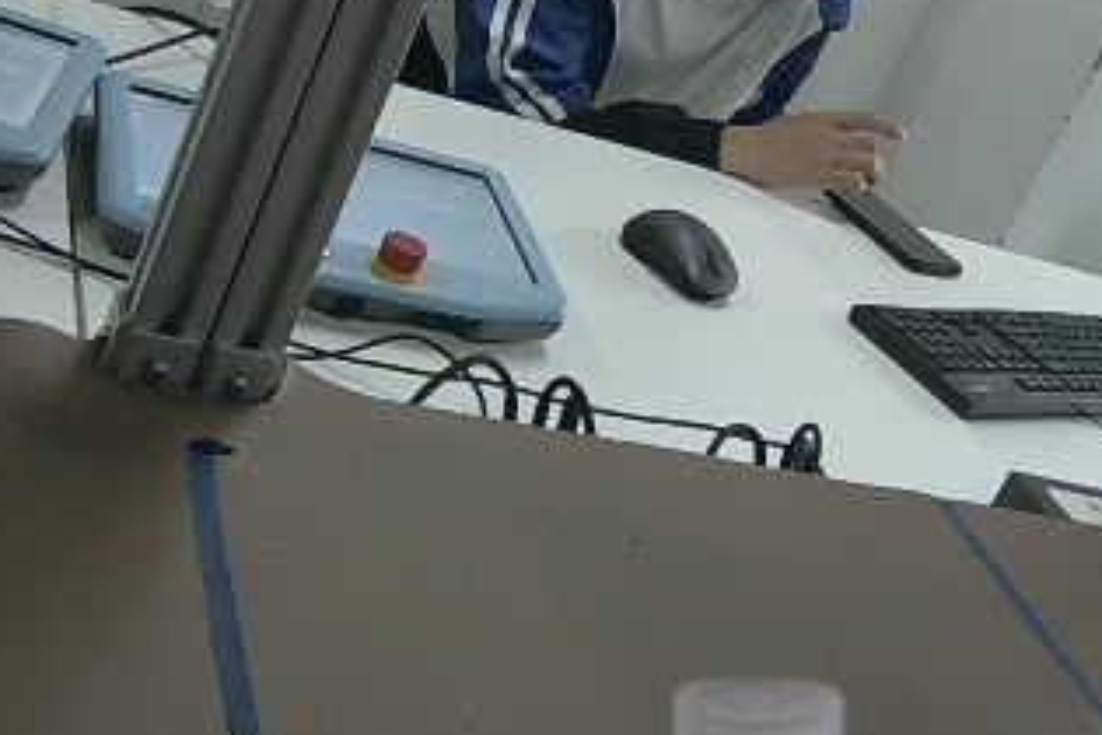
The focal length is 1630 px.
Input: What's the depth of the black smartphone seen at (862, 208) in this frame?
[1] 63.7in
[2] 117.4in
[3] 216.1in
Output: [1]
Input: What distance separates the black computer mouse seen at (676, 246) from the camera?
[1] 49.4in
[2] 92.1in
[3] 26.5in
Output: [1]
